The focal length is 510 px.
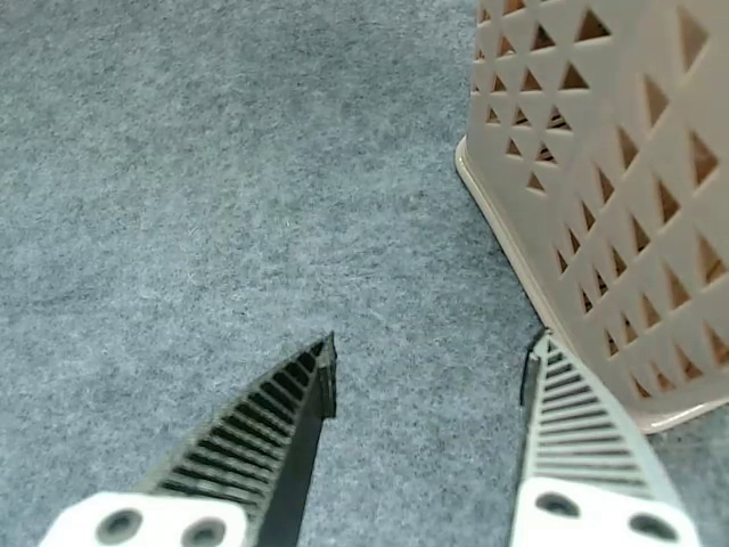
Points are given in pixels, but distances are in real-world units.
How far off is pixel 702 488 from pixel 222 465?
6.41 inches

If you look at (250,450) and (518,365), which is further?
(518,365)

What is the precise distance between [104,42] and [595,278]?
28.8 centimetres

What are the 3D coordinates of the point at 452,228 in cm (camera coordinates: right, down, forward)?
(3.8, -1.9, 22.2)

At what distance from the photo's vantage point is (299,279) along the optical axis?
219mm

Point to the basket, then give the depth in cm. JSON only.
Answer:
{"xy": [592, 172], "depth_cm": 13.4}

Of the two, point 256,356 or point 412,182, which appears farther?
point 412,182

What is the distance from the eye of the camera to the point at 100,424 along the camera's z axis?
0.664ft

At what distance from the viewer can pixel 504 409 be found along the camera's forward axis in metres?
0.189

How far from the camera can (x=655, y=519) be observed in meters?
0.069

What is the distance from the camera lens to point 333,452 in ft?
0.620

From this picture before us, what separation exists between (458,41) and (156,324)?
201mm

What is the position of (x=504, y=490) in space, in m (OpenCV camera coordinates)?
(0.048, 0.074, 0.177)

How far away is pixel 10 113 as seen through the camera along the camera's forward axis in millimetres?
277

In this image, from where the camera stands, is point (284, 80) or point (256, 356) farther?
point (284, 80)

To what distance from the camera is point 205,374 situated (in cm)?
20.6

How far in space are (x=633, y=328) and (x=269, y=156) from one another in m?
0.174

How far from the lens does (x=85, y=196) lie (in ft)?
0.816
